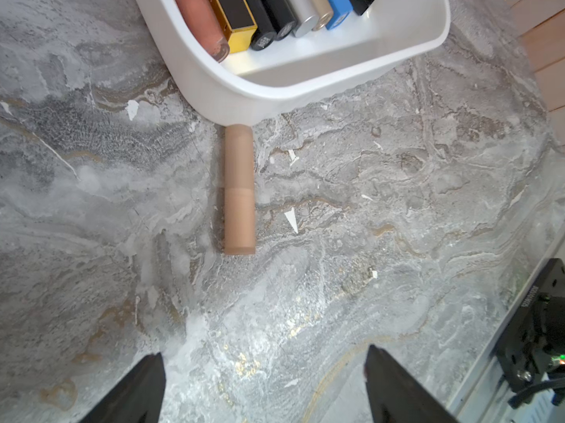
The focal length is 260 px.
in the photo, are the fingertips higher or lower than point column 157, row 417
higher

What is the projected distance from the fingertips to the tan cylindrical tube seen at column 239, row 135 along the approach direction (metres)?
0.113

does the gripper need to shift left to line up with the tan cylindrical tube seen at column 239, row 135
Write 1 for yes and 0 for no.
1

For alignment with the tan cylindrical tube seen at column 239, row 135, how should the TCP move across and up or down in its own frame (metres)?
left by 0.017, up by 0.054

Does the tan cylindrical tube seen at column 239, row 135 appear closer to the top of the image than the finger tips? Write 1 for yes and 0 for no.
1

